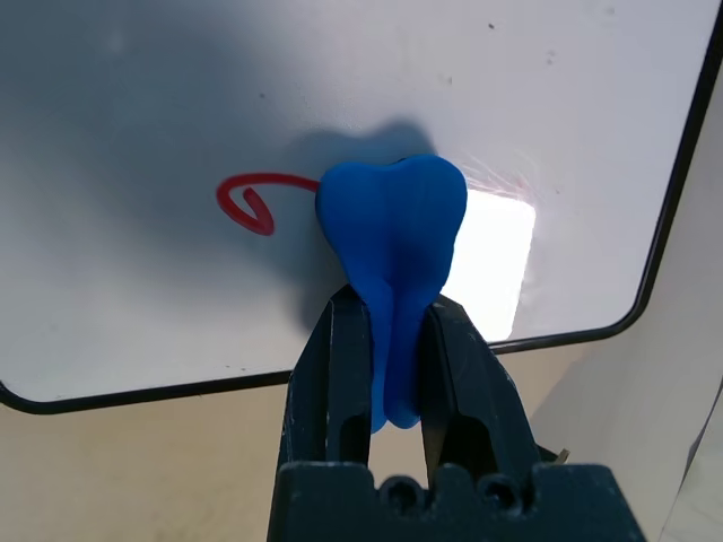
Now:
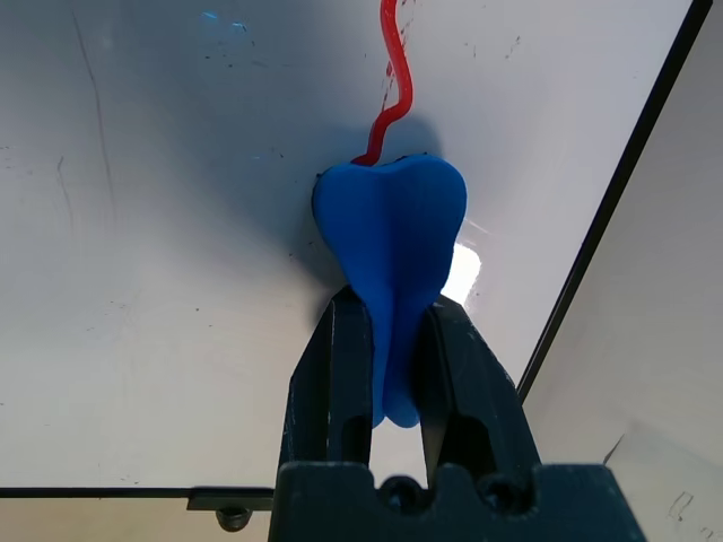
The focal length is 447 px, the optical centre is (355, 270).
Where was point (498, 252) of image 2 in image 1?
[568, 54]
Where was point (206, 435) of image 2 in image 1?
[280, 348]
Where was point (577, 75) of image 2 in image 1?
out of view
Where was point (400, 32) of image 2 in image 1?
out of view
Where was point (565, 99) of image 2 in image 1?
out of view
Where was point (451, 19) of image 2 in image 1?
out of view
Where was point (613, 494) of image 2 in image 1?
on the gripper
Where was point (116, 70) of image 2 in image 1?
out of view
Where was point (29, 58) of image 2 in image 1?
out of view
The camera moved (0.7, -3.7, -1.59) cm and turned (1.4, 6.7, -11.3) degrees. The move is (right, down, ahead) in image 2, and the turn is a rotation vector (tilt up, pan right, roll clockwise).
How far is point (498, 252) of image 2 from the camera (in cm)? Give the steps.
Match in image 1: (568, 54)
Lens distortion: small
Corrected for the turn = (568, 54) rotated by (-1.4, -6.7, 11.3) degrees = (540, 116)
Disparity in y = 116 − 252 = -136 px
Pixels from centre = 116 − 270 = -154 px
Depth = (focal length × move down − pixels from centre × move ahead) ÷ disparity = (447 × (-3.7) − (-154) × (-1.59)) ÷ (-136) = (-1653.9 − 244.86) ÷ (-136) = -1898.76 ÷ (-136) = 14.0 cm
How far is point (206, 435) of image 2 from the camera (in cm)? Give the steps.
Match in image 1: (280, 348)
Lens distortion: small
Corrected for the turn = (280, 348) rotated by (-1.4, -6.7, 11.3) degrees = (209, 340)
Disparity in y = 340 − 435 = -95 px
Pixels from centre = 340 − 270 = 70 px
Depth = (focal length × move down − pixels from centre × move ahead) ÷ disparity = (447 × (-3.7) − 70 × (-1.59)) ÷ (-95) = (-1653.9 − (-111.3)) ÷ (-95) = -1542.6 ÷ (-95) = 16.2 cm
